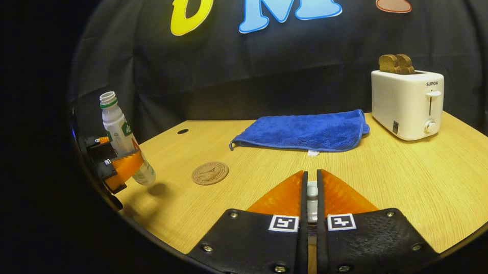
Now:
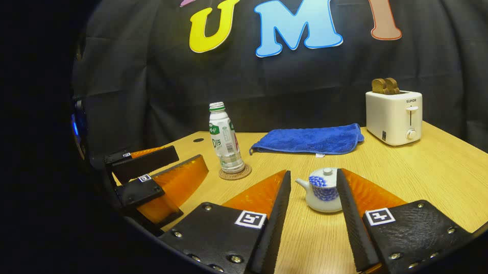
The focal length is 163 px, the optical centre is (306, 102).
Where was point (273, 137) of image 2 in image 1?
[260, 126]
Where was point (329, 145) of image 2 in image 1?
[325, 139]
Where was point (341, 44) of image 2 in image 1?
[340, 14]
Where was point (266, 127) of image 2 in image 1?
[255, 115]
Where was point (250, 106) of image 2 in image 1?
[237, 91]
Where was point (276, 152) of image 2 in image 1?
[260, 147]
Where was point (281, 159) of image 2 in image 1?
[265, 158]
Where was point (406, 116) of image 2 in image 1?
[424, 103]
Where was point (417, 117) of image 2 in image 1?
[438, 105]
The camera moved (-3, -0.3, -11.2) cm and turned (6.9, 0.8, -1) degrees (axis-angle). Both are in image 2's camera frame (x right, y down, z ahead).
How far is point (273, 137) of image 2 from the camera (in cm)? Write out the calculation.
In image 1: (260, 126)
Lens distortion: too large to triangulate
Depth: about 58.6 cm
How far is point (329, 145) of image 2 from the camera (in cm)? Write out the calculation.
In image 1: (325, 139)
Lens distortion: too large to triangulate
Depth: about 46.4 cm
